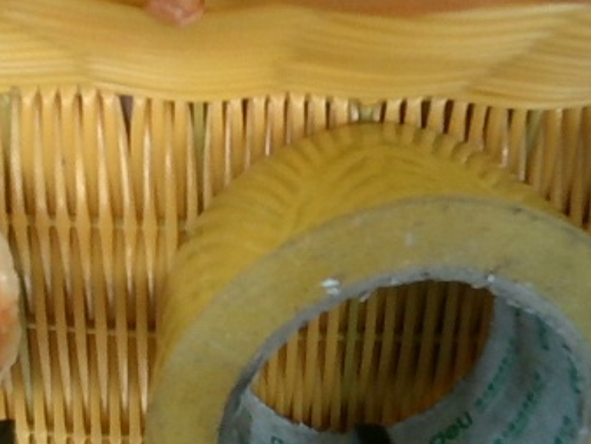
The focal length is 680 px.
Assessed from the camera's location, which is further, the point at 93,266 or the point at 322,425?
the point at 322,425

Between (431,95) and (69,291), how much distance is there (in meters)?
0.106

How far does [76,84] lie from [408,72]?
75mm

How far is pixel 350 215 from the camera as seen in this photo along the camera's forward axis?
0.126 metres

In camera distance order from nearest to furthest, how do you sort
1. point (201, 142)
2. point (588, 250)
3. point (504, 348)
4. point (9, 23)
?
point (9, 23)
point (588, 250)
point (201, 142)
point (504, 348)

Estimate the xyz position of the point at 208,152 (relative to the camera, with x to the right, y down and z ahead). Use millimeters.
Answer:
(-22, -17, 168)

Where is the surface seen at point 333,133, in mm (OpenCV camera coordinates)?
(9, -22, 167)

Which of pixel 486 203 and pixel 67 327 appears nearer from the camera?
pixel 486 203

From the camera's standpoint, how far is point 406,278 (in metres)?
0.132

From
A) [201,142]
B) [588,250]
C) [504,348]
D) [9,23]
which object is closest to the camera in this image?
[9,23]

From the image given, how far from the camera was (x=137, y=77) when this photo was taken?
0.146 meters

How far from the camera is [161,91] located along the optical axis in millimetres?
156

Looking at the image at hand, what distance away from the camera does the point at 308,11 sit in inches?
4.28

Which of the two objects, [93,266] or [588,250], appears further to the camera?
[93,266]

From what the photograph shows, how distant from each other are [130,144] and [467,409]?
11.8cm

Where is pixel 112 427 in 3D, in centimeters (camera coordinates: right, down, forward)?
(-5.4, 6.0, 19.5)

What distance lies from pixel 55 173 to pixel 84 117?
1.7cm

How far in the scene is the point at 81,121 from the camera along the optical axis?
0.161 metres

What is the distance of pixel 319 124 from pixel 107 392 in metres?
0.097

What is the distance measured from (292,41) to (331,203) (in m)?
0.032

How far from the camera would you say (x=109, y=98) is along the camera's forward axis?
15.9cm

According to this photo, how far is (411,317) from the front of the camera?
0.195 metres

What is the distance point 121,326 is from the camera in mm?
182
